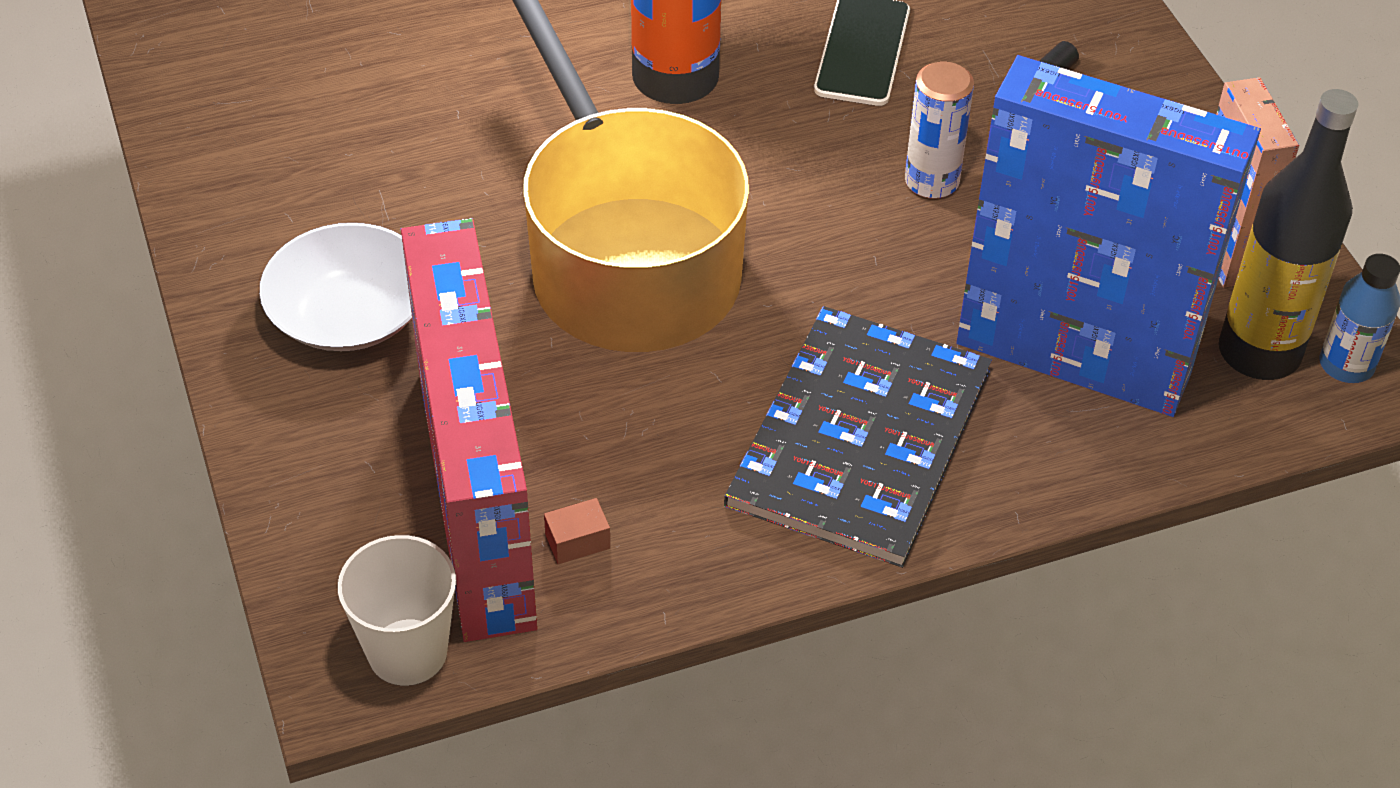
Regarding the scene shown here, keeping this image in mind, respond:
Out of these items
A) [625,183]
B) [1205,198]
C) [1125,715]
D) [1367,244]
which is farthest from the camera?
[1367,244]

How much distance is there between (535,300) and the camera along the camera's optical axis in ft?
6.632

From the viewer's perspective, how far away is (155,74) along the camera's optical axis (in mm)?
2211

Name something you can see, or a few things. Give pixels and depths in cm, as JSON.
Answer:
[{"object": "book", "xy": [859, 436], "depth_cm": 190.3}, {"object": "bowl", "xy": [338, 287], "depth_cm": 202.3}]

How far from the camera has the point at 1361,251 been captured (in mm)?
3127

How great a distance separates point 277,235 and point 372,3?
1.116 feet

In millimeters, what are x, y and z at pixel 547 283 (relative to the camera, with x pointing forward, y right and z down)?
(1969, -137, -99)

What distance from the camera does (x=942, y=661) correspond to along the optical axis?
2.674m

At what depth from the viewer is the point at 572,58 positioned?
223.5 cm

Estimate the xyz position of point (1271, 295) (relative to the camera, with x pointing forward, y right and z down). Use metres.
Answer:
(1.893, 0.492, -0.085)

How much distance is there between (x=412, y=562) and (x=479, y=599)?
0.061 metres

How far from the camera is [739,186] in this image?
1994 millimetres

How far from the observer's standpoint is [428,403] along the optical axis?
175.4cm

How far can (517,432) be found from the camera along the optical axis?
1.921 m

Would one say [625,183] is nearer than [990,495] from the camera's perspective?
No

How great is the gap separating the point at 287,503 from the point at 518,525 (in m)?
0.286

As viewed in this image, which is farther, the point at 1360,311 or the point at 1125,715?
the point at 1125,715

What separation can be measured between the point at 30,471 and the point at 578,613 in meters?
1.294
